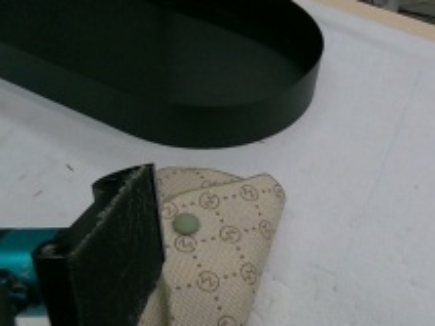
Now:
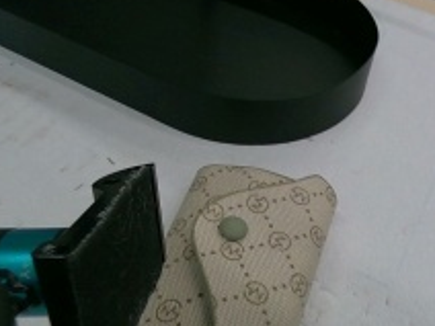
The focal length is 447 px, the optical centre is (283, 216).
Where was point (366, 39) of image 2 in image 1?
[312, 47]
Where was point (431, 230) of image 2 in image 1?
[375, 222]
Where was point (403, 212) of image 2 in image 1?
[349, 206]
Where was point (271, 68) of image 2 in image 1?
[225, 76]
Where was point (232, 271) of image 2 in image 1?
[185, 262]
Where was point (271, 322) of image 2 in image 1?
[222, 308]
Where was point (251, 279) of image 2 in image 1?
[203, 269]
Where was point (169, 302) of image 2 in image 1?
hidden
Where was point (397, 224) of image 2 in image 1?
[343, 217]
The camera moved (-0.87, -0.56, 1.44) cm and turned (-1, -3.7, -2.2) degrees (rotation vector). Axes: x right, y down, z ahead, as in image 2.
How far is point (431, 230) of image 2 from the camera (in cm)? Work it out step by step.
Match in image 1: (375, 222)
Lens distortion: small
With the camera's turn undone = (375, 222) rotated by (1, 3.7, 2.2) degrees = (405, 218)
Parallax in x = 405 - 431 = -26 px
Pixels from centre = 405 - 283 = 122 px
Depth = (focal length * move right - pixels from centre * move ahead) / parallax = (447 * (-0.87) - 122 * 1.44) / (-26) = (-388.89 - 175.68) / (-26) = -564.57 / (-26) = 21.7 cm
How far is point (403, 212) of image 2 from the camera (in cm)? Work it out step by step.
Match in image 1: (349, 206)
Lens distortion: small
With the camera's turn undone = (349, 206) rotated by (1, 3.7, 2.2) degrees = (379, 201)
Parallax in x = 379 - 403 = -24 px
Pixels from centre = 379 - 283 = 96 px
Depth = (focal length * move right - pixels from centre * move ahead) / parallax = (447 * (-0.87) - 96 * 1.44) / (-24) = (-388.89 - 138.24) / (-24) = -527.13 / (-24) = 22.0 cm
